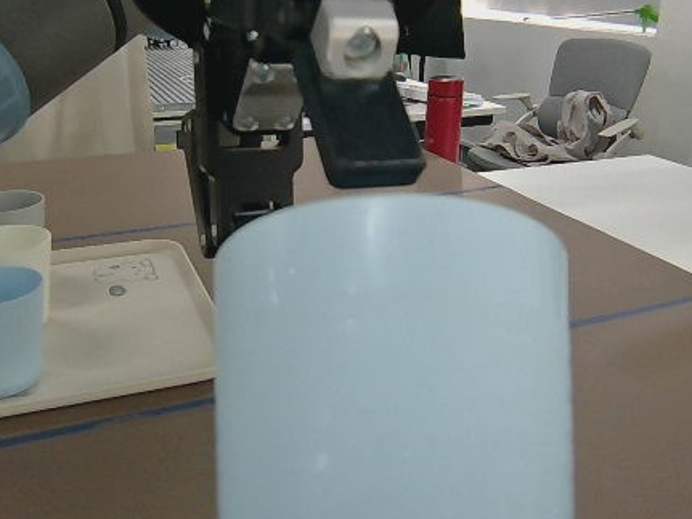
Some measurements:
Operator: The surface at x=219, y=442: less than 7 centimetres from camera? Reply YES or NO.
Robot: NO
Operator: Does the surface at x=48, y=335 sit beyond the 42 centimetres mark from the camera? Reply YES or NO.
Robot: YES
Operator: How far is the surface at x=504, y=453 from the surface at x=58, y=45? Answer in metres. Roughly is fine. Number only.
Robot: 0.30
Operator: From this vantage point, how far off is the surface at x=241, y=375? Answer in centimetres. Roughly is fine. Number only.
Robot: 14
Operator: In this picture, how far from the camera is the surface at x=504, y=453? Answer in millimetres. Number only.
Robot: 126
